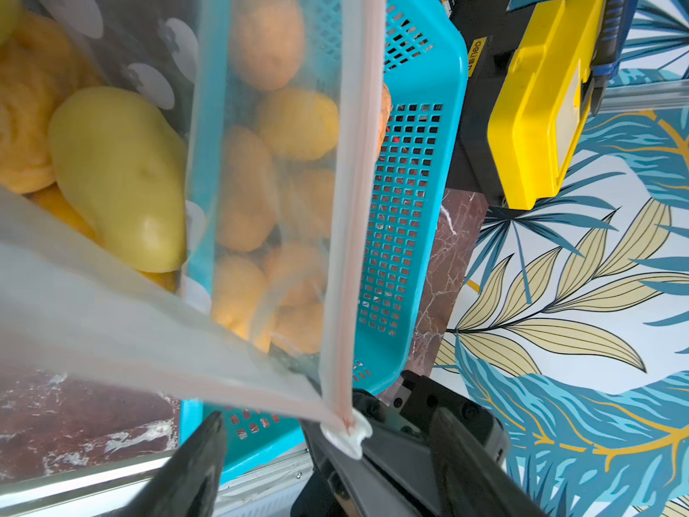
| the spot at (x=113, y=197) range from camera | 4.8 in |
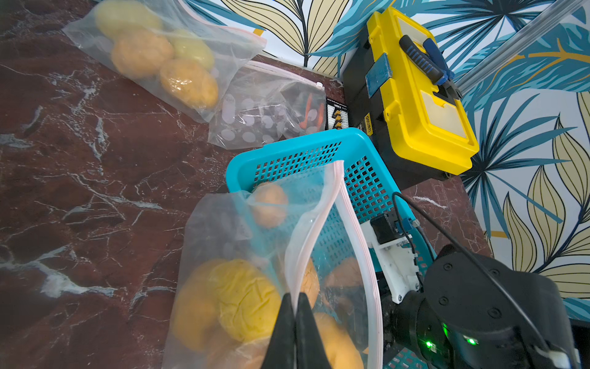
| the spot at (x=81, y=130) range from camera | 11.6 in |
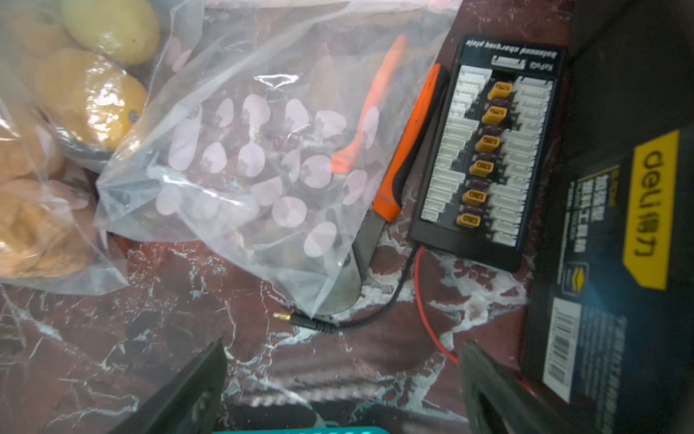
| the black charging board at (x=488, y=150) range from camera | 6.3 in |
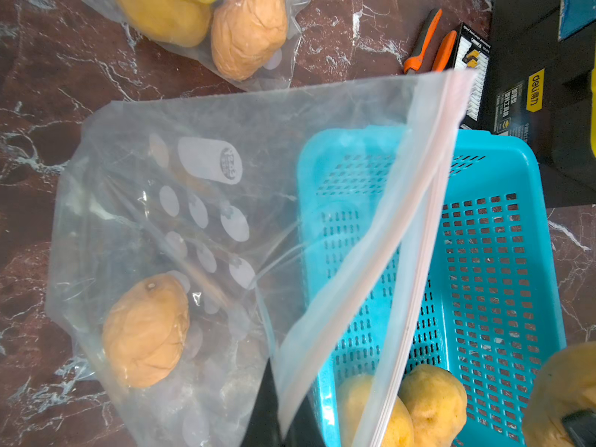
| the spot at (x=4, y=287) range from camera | 7.5 in |
